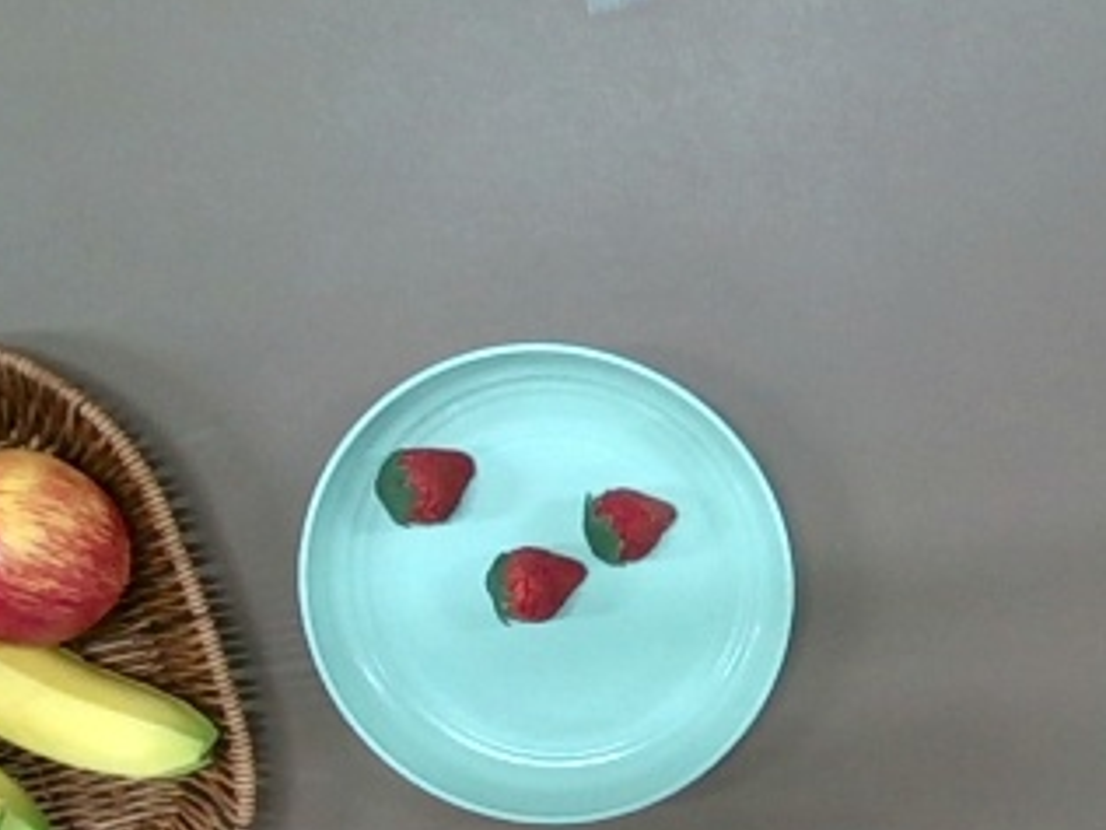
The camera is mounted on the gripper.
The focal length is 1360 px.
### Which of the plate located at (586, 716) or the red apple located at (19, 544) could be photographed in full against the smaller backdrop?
The red apple.

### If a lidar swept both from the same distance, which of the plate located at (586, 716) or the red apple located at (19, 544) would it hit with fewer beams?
The red apple.

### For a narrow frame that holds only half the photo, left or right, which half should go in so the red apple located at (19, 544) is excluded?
Right.

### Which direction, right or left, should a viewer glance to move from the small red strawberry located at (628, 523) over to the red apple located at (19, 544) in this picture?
Left.

